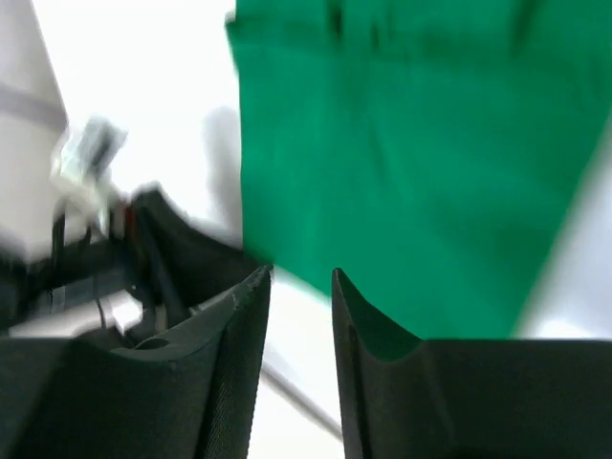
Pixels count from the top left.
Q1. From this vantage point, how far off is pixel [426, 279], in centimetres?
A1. About 22.9 cm

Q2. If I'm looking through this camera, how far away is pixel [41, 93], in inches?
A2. About 22.6 in

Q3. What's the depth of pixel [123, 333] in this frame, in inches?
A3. About 19.1 in

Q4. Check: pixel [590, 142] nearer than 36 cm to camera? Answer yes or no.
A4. Yes

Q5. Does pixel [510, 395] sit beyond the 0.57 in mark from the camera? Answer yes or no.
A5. Yes

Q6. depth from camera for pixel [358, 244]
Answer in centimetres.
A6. About 25.4 cm

